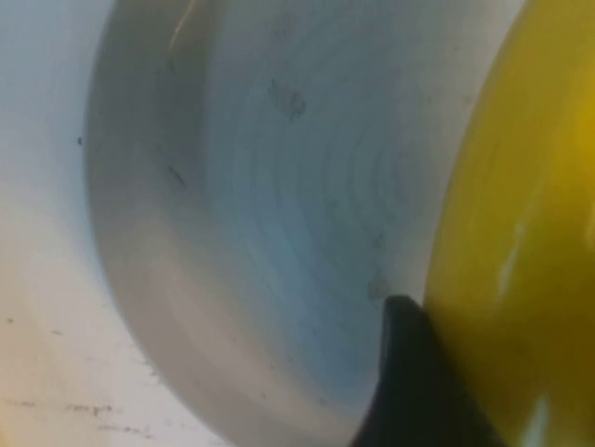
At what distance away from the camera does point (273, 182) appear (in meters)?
0.168

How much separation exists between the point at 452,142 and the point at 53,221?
0.394ft

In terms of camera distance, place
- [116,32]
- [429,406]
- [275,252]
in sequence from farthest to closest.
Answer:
1. [275,252]
2. [116,32]
3. [429,406]

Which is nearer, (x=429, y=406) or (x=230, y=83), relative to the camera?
(x=429, y=406)

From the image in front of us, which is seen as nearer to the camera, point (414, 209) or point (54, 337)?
point (414, 209)

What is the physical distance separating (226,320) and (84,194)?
57 mm

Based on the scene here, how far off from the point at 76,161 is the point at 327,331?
90 mm

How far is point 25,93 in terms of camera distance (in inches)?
6.38

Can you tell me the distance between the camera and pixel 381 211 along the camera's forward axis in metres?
0.167

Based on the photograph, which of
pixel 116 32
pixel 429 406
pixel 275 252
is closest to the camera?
pixel 429 406

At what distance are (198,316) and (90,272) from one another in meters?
0.038

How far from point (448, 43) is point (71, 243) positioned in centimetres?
12.7

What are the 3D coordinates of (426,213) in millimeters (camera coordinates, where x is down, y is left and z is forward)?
(-6, -38, 166)

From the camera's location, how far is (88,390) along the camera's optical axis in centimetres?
19.2

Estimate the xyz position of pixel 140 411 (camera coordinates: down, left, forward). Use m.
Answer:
(0.059, 0.052, 0.191)

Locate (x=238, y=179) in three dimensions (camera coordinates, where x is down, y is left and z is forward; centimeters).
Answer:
(-1.7, 1.7, 16.8)

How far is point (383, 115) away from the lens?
161mm

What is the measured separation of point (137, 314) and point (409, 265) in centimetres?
8.5

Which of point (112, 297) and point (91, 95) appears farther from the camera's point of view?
point (112, 297)

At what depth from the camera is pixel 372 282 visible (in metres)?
0.172

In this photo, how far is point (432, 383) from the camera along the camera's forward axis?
0.278 feet

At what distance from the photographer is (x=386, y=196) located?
166mm

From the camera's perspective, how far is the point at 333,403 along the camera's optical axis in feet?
0.589
